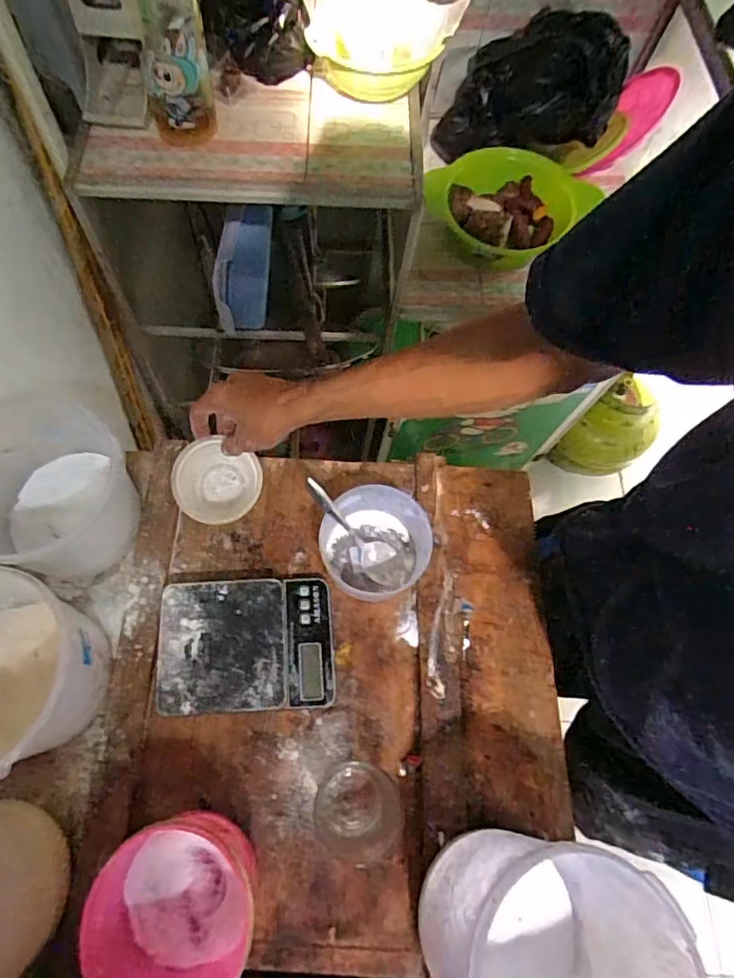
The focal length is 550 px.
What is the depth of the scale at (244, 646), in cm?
56.8
